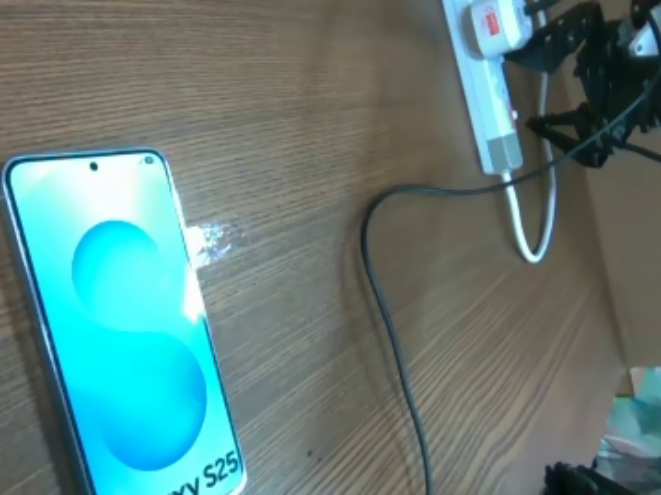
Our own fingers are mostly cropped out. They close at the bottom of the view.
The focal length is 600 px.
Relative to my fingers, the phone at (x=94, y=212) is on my left.
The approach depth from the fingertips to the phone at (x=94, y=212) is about 13 centimeters.
